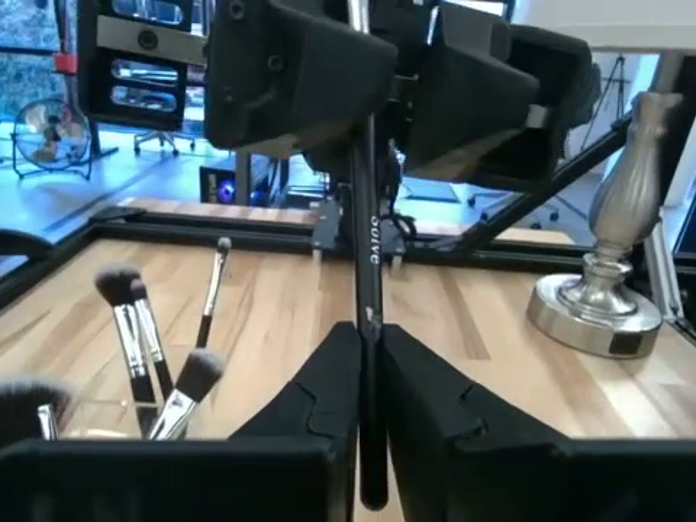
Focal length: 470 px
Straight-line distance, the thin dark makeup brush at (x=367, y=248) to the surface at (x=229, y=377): 33 centimetres.
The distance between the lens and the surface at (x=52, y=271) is 54 centimetres.
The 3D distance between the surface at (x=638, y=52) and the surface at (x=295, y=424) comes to 39 centimetres.
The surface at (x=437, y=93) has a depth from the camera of 14 centimetres.
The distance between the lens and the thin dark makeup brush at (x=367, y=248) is 10 centimetres.
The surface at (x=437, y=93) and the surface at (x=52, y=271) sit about 55 centimetres from each other.
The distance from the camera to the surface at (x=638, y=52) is 34 centimetres.
